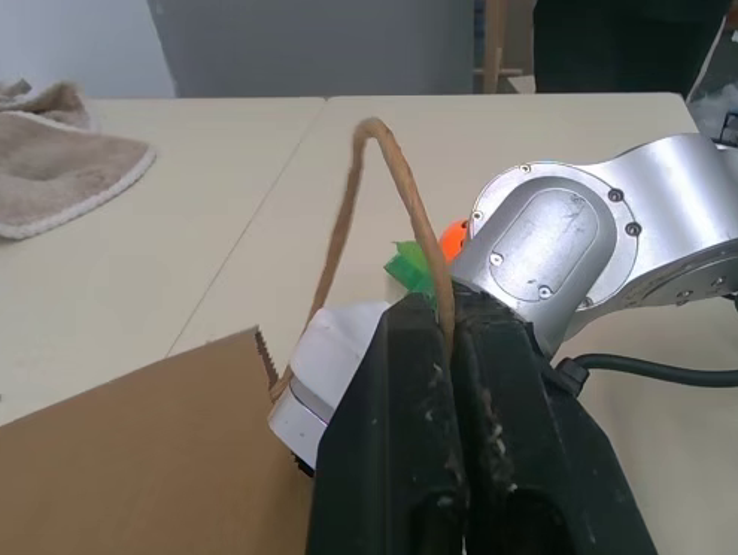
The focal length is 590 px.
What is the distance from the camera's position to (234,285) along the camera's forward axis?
1.409 feet

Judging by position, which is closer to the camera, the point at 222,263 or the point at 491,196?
the point at 491,196

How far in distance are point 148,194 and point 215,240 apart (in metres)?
0.118

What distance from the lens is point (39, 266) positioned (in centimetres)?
48.0

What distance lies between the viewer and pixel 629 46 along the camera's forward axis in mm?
863

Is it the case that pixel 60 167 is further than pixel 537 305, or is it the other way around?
pixel 60 167

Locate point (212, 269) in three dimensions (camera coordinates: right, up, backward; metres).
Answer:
(-0.117, 0.006, -0.449)

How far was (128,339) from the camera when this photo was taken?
1.312ft

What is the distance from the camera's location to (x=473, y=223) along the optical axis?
20.2cm

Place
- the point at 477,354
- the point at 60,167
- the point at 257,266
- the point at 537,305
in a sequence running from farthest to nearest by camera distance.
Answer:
the point at 60,167 → the point at 257,266 → the point at 537,305 → the point at 477,354

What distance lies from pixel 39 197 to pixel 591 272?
514 mm

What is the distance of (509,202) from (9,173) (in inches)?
21.13

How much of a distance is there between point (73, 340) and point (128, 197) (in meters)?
0.186

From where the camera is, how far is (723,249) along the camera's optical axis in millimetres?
188

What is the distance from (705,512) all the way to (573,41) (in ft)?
2.597

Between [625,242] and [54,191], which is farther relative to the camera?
[54,191]

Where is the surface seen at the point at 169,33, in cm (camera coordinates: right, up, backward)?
(-32.6, 40.0, -96.9)

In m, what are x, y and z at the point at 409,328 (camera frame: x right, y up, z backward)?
(0.005, -0.006, -0.074)

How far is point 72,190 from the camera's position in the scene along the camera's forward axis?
21.68 inches

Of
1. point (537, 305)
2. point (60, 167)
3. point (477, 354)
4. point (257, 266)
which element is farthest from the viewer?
point (60, 167)

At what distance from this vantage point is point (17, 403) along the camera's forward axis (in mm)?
367

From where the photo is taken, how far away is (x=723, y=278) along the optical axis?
0.207 meters

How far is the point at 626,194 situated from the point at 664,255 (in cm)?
2.4
